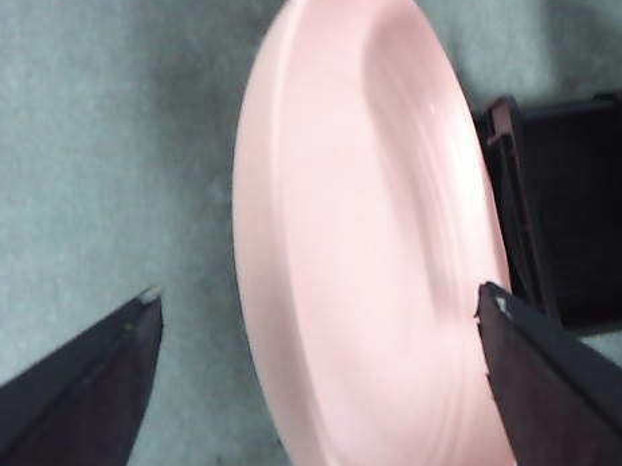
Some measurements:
(1) How far would my fingertips travel in a straight line to get to the pink plate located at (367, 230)?
Solution: 11.0 cm.
